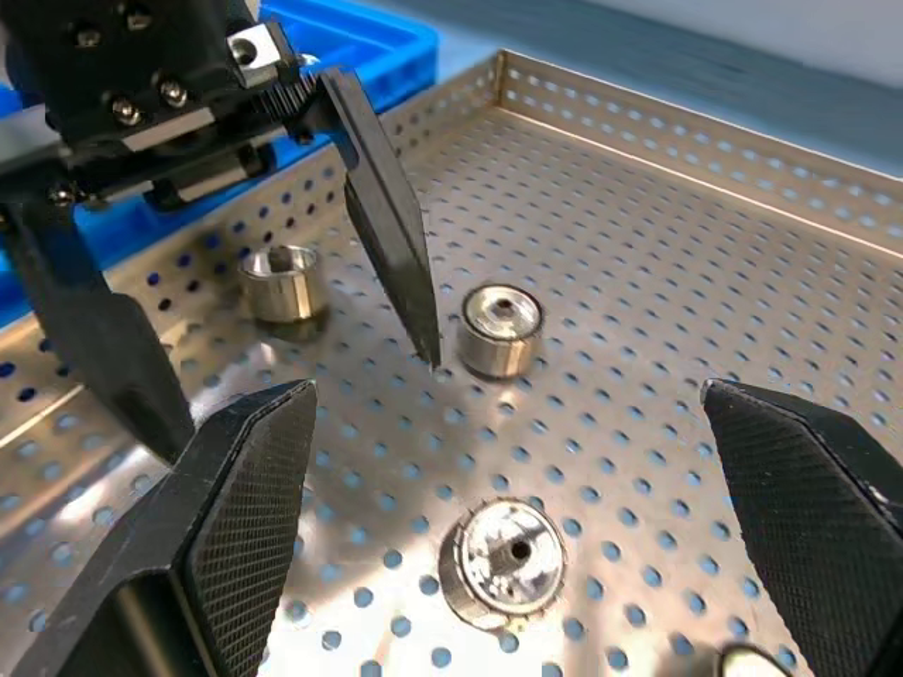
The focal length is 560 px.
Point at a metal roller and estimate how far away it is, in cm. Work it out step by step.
Position in the image: (500, 337)
Endpoints: (495, 378), (506, 284)
Span in pixels = √((506 - 495)² + (378 - 284)²) = 95 px
Physical span ≈ 4.1 cm
Depth = focal length × physical span / span in pixels = 560 × 4.1 / 95 = 24.2 cm
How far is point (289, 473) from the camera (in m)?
0.087
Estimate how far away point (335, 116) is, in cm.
14.8
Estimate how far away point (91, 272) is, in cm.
13.0
